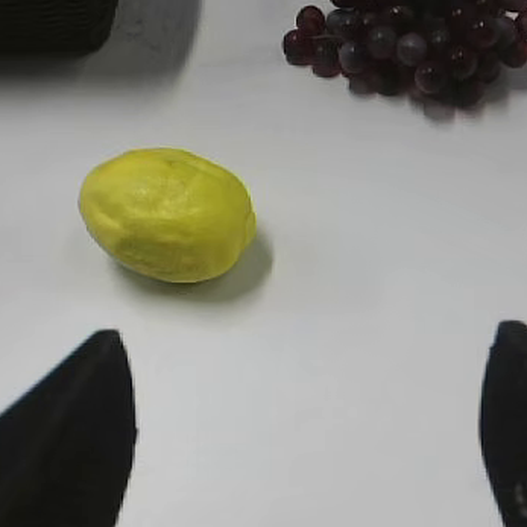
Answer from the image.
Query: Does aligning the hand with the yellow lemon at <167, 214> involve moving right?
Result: No.
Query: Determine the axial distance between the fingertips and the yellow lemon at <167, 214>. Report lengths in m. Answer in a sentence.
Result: In the gripper's forward direction, the gap from the tips to the yellow lemon at <167, 214> measures 0.237m.
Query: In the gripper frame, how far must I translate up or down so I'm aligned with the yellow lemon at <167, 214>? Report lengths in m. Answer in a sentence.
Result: The up/down offset of the yellow lemon at <167, 214> from the tool axis, in the gripper's own frame, is 0.069m down.
